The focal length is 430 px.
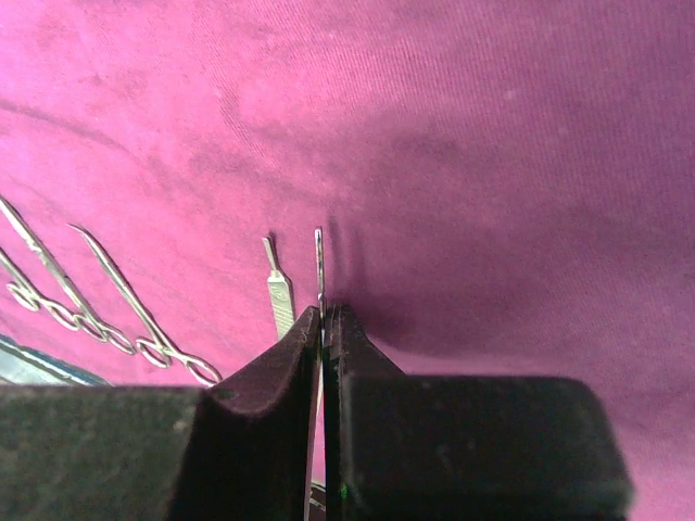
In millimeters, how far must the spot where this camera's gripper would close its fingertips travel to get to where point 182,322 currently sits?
102

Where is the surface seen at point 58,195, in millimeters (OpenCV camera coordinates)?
(-122, -29, 178)

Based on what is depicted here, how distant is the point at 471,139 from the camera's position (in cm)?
8.3

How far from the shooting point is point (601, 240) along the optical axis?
8.6 centimetres

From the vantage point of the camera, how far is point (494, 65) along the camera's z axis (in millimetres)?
73

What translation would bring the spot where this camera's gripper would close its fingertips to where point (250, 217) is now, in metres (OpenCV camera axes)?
(-0.022, -0.031, -0.017)

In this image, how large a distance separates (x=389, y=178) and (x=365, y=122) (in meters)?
0.01

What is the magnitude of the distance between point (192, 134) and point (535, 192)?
0.09m

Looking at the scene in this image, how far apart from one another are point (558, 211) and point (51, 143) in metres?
0.17

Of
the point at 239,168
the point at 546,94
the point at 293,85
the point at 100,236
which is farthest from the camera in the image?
the point at 100,236

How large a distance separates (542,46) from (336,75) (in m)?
0.04

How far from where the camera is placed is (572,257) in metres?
0.09

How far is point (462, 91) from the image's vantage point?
7.8 cm

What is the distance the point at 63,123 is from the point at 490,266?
0.468ft

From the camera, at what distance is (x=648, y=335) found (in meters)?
0.10

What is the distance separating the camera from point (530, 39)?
0.07 meters

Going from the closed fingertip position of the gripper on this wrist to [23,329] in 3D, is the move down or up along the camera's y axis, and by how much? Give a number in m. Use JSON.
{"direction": "down", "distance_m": 0.043}

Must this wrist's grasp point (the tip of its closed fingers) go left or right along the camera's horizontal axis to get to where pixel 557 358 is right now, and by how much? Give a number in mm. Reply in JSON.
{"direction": "right", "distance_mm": 65}

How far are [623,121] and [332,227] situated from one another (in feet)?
0.23

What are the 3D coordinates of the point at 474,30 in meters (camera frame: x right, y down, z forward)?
(0.021, -0.039, 0.071)

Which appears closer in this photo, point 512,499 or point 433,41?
point 512,499

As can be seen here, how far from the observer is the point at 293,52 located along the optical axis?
0.287ft

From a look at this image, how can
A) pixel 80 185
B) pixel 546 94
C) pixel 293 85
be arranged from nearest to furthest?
pixel 546 94
pixel 293 85
pixel 80 185

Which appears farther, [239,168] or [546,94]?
[239,168]

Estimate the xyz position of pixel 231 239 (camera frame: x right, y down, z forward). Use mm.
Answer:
(-39, -9, 145)

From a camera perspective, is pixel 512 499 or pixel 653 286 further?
pixel 653 286

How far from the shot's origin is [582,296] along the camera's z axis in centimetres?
9.7
